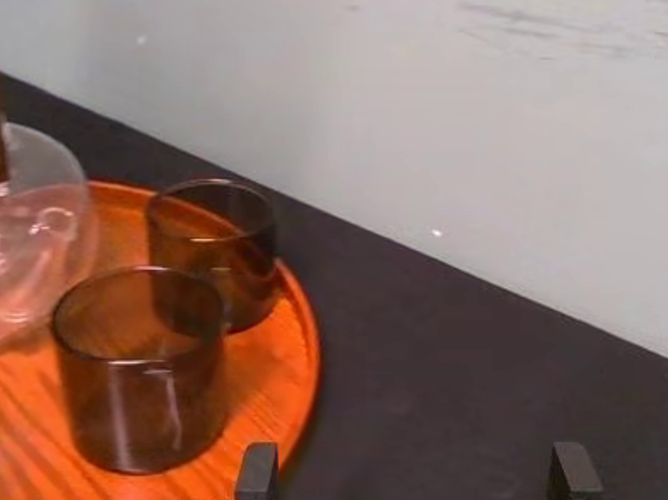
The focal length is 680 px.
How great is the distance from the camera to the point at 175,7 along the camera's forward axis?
54.4 cm

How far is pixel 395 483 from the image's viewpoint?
0.942 feet

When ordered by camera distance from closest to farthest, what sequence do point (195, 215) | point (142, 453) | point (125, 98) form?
point (142, 453) → point (195, 215) → point (125, 98)

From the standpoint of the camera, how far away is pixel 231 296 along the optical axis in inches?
13.79

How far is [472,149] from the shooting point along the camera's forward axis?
0.425m

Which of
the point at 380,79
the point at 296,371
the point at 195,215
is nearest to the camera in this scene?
the point at 296,371

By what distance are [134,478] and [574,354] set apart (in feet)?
0.794

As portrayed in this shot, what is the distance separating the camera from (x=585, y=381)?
354 mm

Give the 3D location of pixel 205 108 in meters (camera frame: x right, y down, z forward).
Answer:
(-0.104, -0.116, 0.563)

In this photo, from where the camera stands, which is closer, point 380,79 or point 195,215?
point 195,215

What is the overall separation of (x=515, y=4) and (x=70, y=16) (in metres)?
0.428

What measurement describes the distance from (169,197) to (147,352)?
0.087 metres

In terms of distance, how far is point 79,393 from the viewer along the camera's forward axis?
10.21 inches

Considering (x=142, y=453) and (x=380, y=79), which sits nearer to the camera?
(x=142, y=453)

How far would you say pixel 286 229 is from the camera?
1.584ft

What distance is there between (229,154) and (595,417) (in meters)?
0.360

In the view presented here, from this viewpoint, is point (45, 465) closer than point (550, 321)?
Yes

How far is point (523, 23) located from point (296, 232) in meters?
0.205

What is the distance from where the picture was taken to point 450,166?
439 millimetres

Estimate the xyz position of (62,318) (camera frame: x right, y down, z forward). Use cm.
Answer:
(-10.5, 2.7, 26.9)

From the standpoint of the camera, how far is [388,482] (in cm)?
28.7

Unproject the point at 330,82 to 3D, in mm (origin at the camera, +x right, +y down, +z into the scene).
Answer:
(-2, -117, 476)

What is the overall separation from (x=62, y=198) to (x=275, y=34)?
221mm
